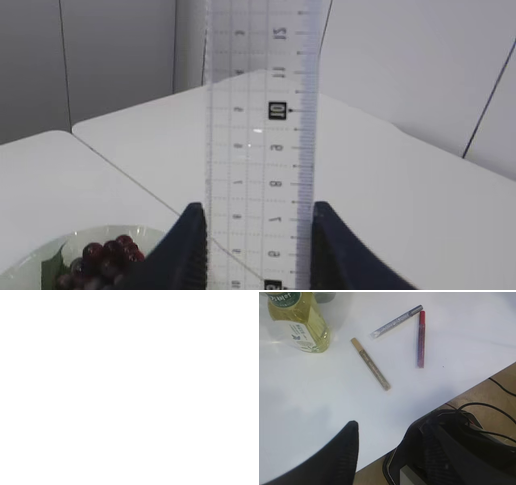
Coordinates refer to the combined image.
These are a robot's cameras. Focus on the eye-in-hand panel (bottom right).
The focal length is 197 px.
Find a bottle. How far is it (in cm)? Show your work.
Pixel: (299, 320)
Endpoints: (281, 327), (318, 311)
Apparent size = sqrt((318 - 281)^2 + (327 - 311)^2) = 40 px
Real size: about 6.3 cm
Distance from the camera = focal length * real size / apparent size = 197 * 6.3 / 40 = 31.0 cm
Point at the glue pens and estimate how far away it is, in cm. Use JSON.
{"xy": [370, 364], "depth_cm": 40.6}
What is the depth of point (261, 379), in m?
0.39
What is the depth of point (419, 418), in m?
0.40
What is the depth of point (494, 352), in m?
0.44
